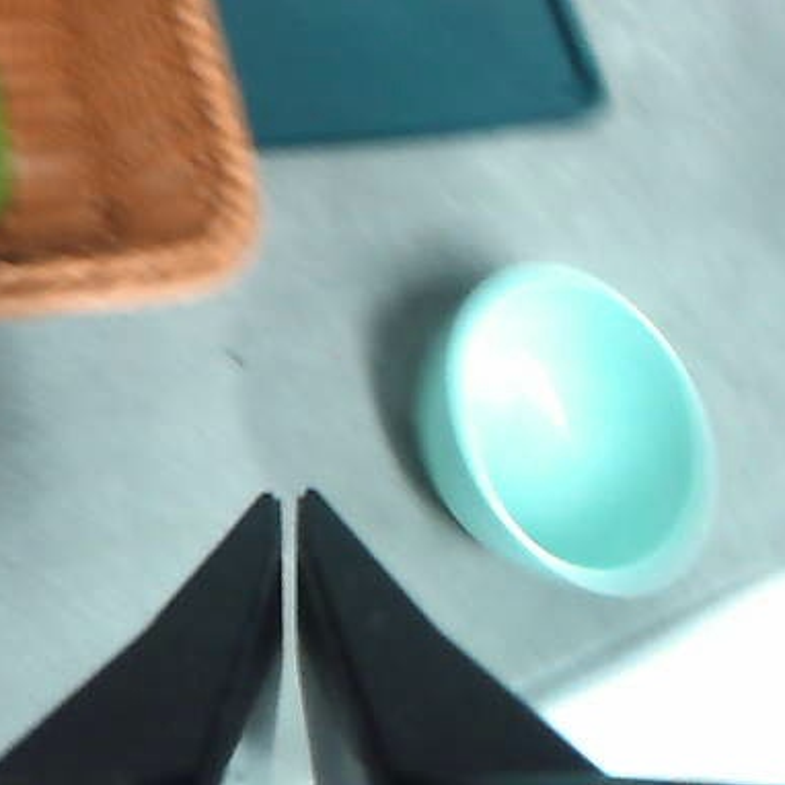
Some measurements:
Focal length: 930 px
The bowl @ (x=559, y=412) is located 32 centimeters from the end effector's fingertips.
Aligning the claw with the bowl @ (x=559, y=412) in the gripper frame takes 12 centimeters right and 12 centimeters down.
